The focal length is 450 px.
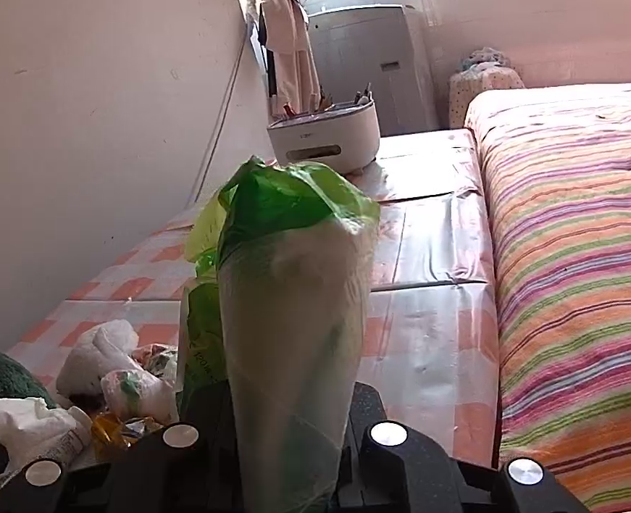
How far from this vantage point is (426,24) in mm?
2297

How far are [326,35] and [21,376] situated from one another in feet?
6.966

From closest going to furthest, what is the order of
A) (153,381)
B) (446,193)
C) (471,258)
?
(153,381) < (471,258) < (446,193)

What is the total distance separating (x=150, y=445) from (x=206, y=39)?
147.9 cm

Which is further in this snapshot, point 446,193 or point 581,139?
point 581,139

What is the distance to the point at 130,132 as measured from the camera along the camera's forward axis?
0.991m

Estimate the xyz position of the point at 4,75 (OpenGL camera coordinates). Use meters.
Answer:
(-0.594, 0.348, -0.654)

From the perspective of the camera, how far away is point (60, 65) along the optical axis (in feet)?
2.574

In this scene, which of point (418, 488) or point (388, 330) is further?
point (388, 330)

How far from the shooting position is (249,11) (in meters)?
1.559

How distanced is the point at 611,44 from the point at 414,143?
2.097m

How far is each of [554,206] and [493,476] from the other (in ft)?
1.681

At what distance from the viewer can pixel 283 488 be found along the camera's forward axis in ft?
0.229

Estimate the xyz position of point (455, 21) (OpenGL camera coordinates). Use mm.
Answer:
(834, 1342, -2235)

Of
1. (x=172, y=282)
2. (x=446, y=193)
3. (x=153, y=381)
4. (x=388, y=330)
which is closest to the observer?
(x=153, y=381)

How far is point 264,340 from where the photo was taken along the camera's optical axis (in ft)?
0.227

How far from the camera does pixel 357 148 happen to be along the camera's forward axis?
2.609ft

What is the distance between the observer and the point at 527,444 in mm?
257

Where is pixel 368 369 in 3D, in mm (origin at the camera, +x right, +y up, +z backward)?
(42, -88, -339)

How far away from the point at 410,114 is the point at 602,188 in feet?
5.420

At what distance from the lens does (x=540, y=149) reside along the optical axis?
0.710 m

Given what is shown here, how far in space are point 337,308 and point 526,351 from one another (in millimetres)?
322

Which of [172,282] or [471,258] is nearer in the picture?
[471,258]
